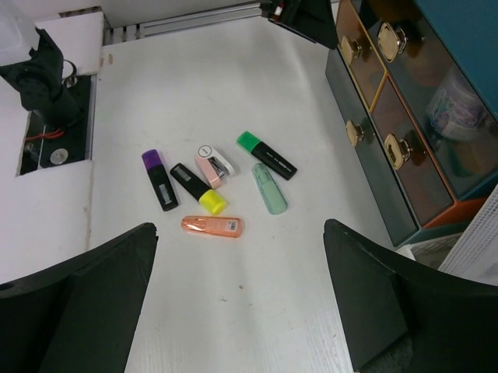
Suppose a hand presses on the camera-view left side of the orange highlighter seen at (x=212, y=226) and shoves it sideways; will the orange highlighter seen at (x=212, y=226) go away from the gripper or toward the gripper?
toward the gripper
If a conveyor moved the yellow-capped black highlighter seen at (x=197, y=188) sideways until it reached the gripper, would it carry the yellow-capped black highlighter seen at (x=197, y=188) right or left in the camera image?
right
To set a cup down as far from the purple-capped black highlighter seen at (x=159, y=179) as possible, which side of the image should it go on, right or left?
right
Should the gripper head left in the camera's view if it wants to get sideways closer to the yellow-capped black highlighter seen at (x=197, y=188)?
yes
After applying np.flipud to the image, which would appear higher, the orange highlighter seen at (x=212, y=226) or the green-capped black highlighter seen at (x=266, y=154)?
the orange highlighter
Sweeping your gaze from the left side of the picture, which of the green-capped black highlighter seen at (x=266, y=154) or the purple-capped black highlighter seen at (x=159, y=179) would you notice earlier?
the purple-capped black highlighter
